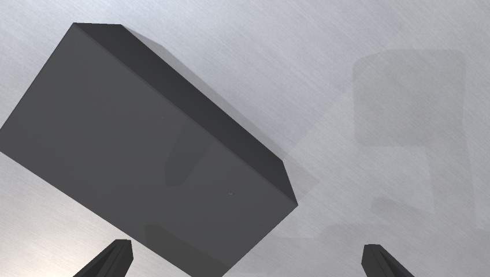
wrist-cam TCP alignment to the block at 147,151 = Left 3 cm, then up 3 cm
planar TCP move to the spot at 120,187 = Left 4 cm, then up 2 cm
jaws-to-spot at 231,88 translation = Left 1 cm, then up 4 cm, then forward 5 cm
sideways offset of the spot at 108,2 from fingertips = Left 5 cm
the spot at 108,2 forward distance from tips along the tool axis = 5 cm
